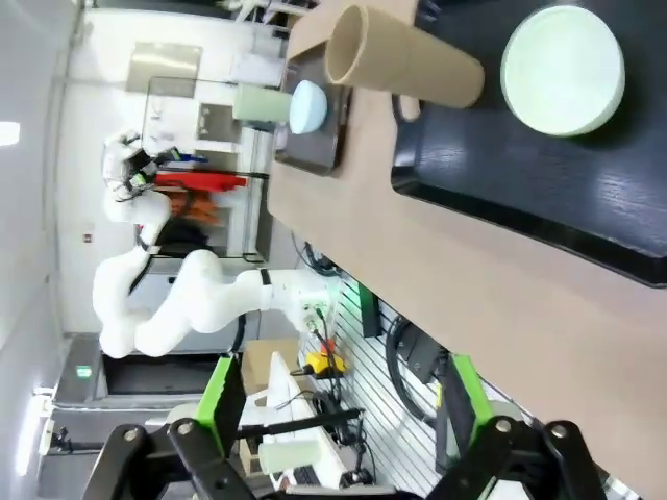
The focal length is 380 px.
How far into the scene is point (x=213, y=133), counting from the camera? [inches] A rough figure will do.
Approximately 154in.
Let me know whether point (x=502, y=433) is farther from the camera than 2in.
yep
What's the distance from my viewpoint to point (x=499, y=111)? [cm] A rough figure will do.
Roughly 36cm.
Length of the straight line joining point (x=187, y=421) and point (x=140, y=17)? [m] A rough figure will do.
I'd say 4.58m.
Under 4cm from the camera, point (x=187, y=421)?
nope
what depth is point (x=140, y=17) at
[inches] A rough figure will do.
It's roughly 124in from the lens.
